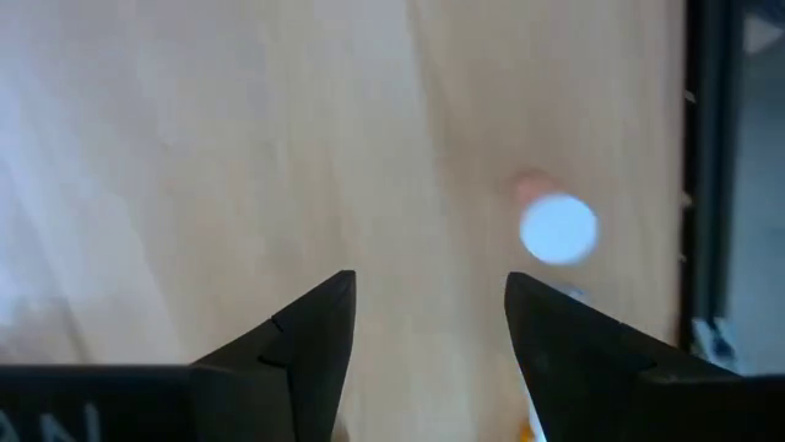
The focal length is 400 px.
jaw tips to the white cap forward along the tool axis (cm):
4.3
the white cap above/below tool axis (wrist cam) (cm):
up by 0.4
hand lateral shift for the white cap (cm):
right by 5.1
